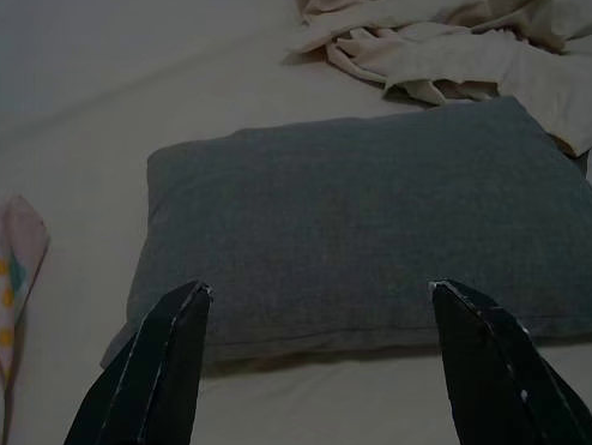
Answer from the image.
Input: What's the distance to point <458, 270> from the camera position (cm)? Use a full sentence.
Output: From the viewpoint of this photo, point <458, 270> is 33.8 centimetres away.
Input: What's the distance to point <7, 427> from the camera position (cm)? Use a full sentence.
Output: From the viewpoint of this photo, point <7, 427> is 38.8 centimetres away.
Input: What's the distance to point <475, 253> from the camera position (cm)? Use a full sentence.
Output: From the viewpoint of this photo, point <475, 253> is 34.2 centimetres away.
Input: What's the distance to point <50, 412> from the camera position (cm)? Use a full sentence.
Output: From the viewpoint of this photo, point <50, 412> is 39.5 centimetres away.
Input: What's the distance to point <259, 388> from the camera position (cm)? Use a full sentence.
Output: From the viewpoint of this photo, point <259, 388> is 39.2 centimetres away.
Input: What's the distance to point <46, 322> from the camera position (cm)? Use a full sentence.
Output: From the viewpoint of this photo, point <46, 322> is 46.4 centimetres away.
